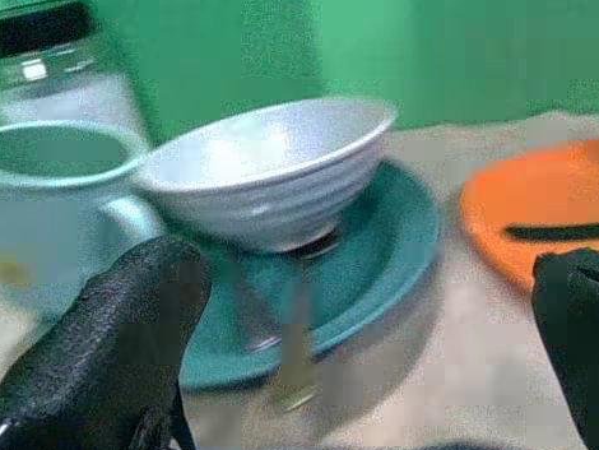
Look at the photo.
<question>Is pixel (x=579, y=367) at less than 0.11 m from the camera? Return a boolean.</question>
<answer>true</answer>
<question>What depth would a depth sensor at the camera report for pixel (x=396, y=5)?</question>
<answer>0.39 m</answer>
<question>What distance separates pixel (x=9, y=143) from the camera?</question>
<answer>0.26 m</answer>
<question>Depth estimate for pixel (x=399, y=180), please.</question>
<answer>0.31 m</answer>
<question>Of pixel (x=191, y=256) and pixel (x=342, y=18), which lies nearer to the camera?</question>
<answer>pixel (x=191, y=256)</answer>
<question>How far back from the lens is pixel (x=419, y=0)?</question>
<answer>0.39 m</answer>
